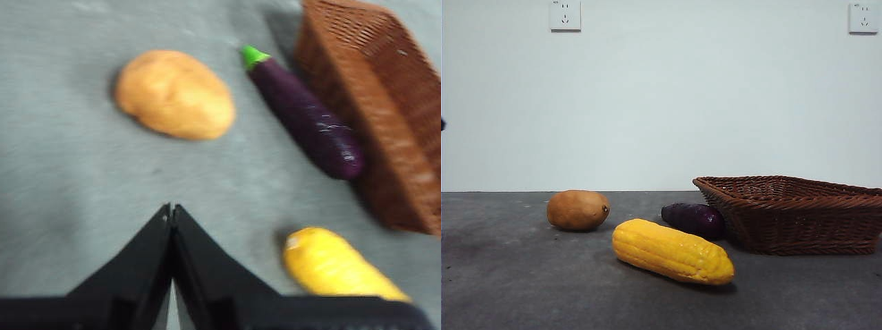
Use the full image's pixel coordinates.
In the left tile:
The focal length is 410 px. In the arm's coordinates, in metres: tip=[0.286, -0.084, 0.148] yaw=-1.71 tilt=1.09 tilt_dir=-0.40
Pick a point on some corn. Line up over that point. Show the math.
Corn: at (333, 263)
Spot straight below the gripper: (66, 321)
Gap right in the image ≈ 0.179 m
Gap up in the image ≈ 0.050 m
Image right, in the arm's axes = (cos(yaw), sin(yaw)) = (cos(-1.71), sin(-1.71)) = (-0.139, -0.990)
Image up, in the arm's axes = (-sin(yaw), cos(yaw)) = (0.990, -0.139)
Move = gap right × image right + gap up × image up = 0.179 × (-0.139, -0.990) + 0.050 × (0.990, -0.139) = (0.025, -0.184) m
New position = tip + move = (0.286, -0.084) + (0.025, -0.184) = (0.311, -0.268) m
Distance to move = √(0.025² + (-0.184)²) = 0.186 m
Lined up before moving (within 0.02 m)? 0.186 ≥ 0.02, so no
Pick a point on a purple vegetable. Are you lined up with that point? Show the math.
Purple vegetable: at (309, 116)
Spot straight below the gripper: (66, 321)
Gap right in the image ≈ 0.188 m
Gap up in the image ≈ 0.189 m
Image right, in the arm's axes = (cos(yaw), sin(yaw)) = (cos(-1.71), sin(-1.71)) = (-0.139, -0.990)
Image up, in the arm's axes = (-sin(yaw), cos(yaw)) = (0.990, -0.139)
Move = gap right × image right + gap up × image up = 0.188 × (-0.139, -0.990) + 0.189 × (0.990, -0.139) = (0.161, -0.212) m
New position = tip + move = (0.286, -0.084) + (0.161, -0.212) = (0.447, -0.296) m
Distance to move = √(0.161² + (-0.212)²) = 0.266 m
Lined up (within 0.02 m)? 0.266 ≥ 0.02, so no
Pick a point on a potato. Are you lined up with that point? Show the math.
Potato: at (176, 94)
Spot straight below the gripper: (66, 321)
Gap right in the image ≈ 0.041 m
Gap up in the image ≈ 0.140 m
Image right, in the arm's axes = (cos(yaw), sin(yaw)) = (cos(-1.71), sin(-1.71)) = (-0.139, -0.990)
Image up, in the arm's axes = (-sin(yaw), cos(yaw)) = (0.990, -0.139)
Move = gap right × image right + gap up × image up = 0.041 × (-0.139, -0.990) + 0.140 × (0.990, -0.139) = (0.133, -0.060) m
New position = tip + move = (0.286, -0.084) + (0.133, -0.060) = (0.419, -0.144) m
Distance to move = √(0.133² + (-0.060)²) = 0.146 m
Lined up (within 0.02 m)? 0.146 ≥ 0.02, so no
